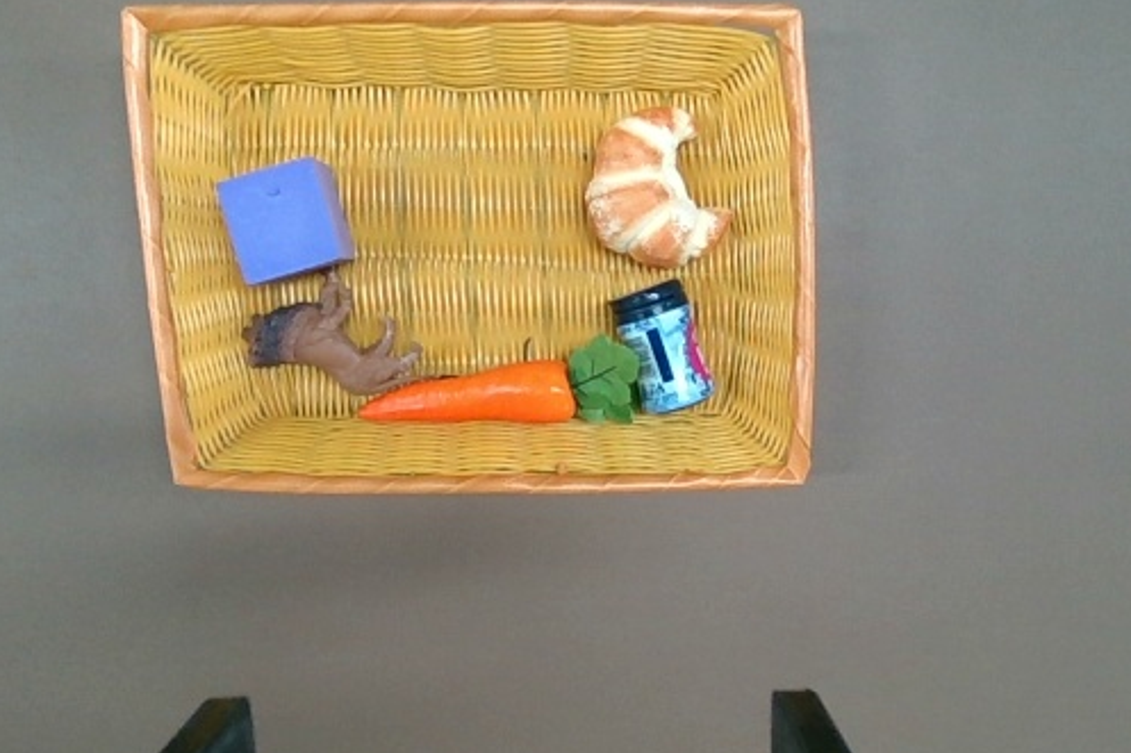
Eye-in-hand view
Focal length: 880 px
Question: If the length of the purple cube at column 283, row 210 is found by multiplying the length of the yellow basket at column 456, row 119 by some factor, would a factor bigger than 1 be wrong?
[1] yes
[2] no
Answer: [1] yes

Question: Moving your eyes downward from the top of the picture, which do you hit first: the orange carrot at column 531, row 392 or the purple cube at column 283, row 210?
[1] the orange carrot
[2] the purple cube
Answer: [2] the purple cube

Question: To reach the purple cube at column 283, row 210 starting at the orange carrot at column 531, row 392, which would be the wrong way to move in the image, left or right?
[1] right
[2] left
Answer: [1] right

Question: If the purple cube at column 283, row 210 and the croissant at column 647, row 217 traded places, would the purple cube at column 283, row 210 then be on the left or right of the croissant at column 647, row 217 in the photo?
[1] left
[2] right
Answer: [2] right

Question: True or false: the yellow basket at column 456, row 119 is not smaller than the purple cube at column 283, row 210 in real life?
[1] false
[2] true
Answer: [2] true

